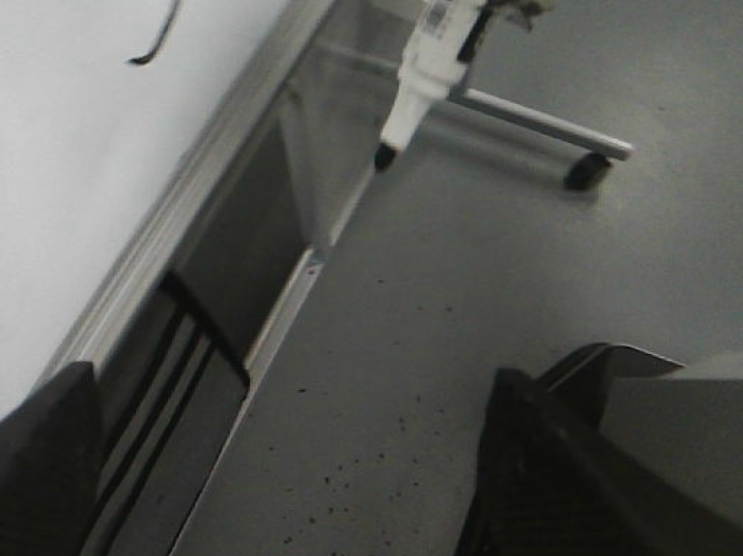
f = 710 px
distance left right from fingers to the whiteboard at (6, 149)?
The left-right offset of the whiteboard with respect to the end effector is 96mm to the left.

How much reach is still needed along the approach axis to get level with the whiteboard?
Ignoring sideways offset, the whiteboard is ahead of the fingertips along the gripper's axis by 140mm.

Quick one: in the hand's frame, is the whiteboard up or down from the tool line, and how far?
In the gripper's frame, the whiteboard sits relative to its pointing line, up or down, at 7mm up.

